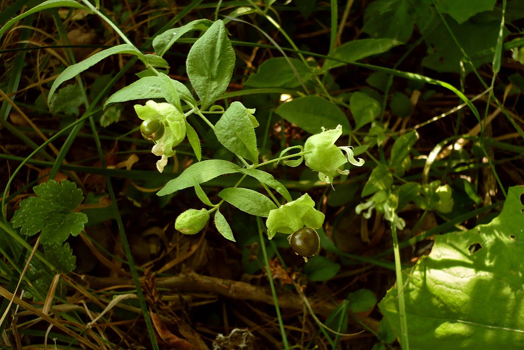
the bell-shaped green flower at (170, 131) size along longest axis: 0.7 in.
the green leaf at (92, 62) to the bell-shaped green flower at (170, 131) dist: 1.4 in.
